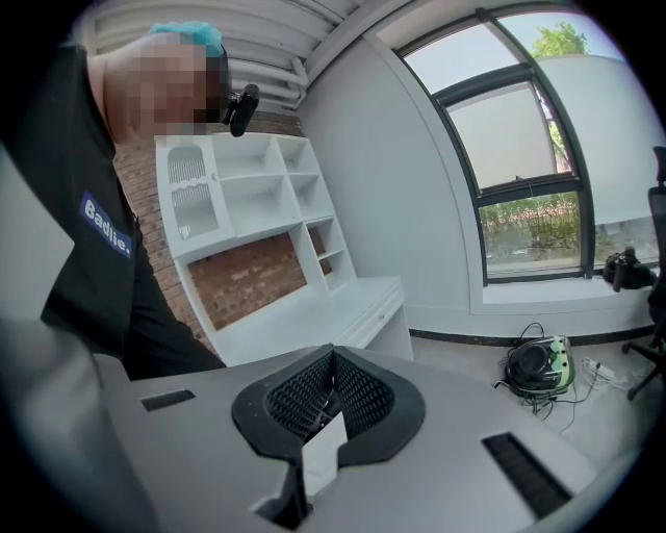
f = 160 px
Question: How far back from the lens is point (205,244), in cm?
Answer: About 56.7 centimetres

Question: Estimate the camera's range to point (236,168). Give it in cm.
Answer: About 85.7 centimetres

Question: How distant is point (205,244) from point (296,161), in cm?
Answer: About 94.8 centimetres

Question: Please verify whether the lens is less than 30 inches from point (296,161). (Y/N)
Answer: N

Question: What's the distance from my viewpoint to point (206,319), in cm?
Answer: About 63.4 centimetres

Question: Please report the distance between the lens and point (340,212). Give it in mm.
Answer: About 1404 millimetres

